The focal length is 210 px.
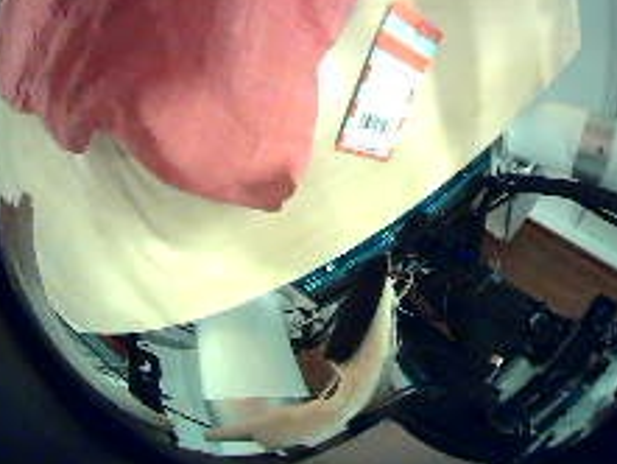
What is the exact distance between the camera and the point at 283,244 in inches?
6.03

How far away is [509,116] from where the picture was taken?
0.137 meters

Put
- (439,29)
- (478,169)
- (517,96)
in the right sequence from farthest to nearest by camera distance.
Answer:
1. (478,169)
2. (517,96)
3. (439,29)

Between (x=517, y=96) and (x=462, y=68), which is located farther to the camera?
(x=517, y=96)

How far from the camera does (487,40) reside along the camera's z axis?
76 millimetres

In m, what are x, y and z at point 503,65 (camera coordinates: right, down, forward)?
(0.177, -0.127, 0.094)

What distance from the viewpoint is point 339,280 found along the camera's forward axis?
0.966 feet

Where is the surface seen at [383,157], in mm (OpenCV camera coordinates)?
(48, -45, 126)

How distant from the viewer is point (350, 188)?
13.5cm

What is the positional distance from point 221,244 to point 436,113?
170 millimetres

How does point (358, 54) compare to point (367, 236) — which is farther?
point (367, 236)

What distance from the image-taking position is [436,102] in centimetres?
10.6

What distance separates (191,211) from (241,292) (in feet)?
0.271

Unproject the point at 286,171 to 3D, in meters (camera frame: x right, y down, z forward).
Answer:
(-0.012, -0.030, 0.109)

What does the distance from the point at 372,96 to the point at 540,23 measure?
0.897ft

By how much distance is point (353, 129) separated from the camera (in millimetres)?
106

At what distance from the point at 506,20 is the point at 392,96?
15.5 cm

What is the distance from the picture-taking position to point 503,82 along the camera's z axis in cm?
10.6

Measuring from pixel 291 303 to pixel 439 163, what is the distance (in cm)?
22.5

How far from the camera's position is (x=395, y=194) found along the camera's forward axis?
5.93 inches

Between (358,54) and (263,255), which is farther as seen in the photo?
(263,255)

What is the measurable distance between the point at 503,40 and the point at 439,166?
0.450ft

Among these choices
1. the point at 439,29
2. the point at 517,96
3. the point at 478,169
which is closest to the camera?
the point at 439,29
